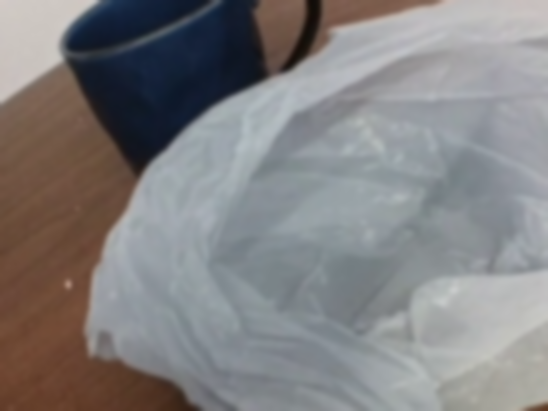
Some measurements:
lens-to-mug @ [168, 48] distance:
7 in
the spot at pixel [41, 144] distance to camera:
13 in
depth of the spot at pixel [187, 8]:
10 in
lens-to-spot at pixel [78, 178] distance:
11 in
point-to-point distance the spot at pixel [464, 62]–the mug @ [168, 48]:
4 in
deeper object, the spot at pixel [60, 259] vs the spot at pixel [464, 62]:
the spot at pixel [60, 259]
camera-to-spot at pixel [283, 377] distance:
3 in
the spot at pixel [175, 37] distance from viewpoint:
7 in
